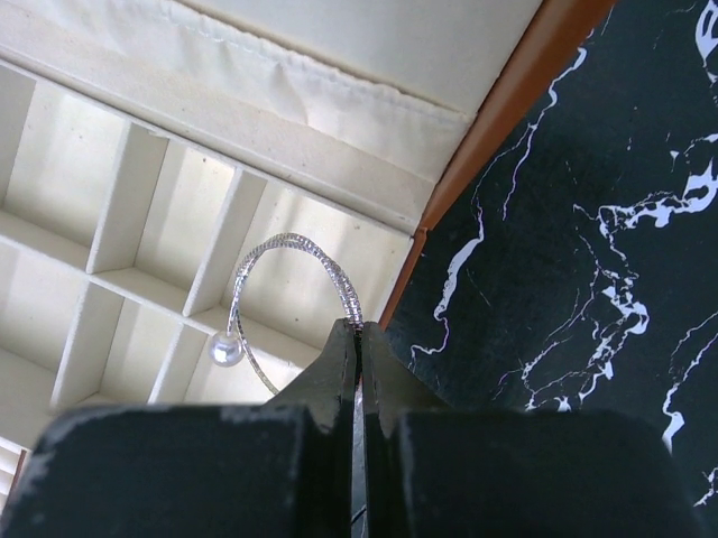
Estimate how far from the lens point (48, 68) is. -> 180 mm
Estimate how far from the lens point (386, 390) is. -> 87 mm
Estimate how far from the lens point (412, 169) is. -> 168 mm
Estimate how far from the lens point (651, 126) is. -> 216 mm
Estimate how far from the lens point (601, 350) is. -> 235 mm
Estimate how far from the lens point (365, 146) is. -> 167 mm
